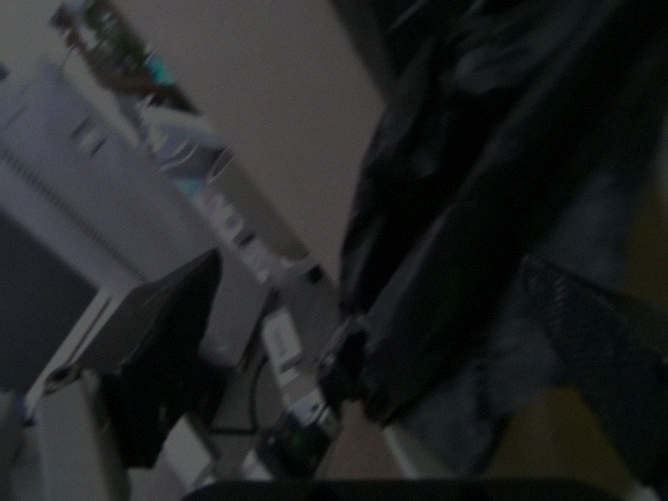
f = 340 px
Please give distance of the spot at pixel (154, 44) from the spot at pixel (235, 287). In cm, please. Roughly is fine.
77 centimeters
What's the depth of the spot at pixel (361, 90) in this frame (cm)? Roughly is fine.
51 centimeters
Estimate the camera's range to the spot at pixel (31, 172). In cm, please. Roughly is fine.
95 centimeters
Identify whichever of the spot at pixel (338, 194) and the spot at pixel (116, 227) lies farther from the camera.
the spot at pixel (116, 227)
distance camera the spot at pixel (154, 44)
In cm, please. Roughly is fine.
63 centimeters
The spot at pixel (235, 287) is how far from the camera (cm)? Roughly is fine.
129 centimeters
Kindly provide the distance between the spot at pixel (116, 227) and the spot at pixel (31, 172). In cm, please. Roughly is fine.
23 centimeters
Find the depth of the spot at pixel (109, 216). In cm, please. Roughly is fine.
106 centimeters
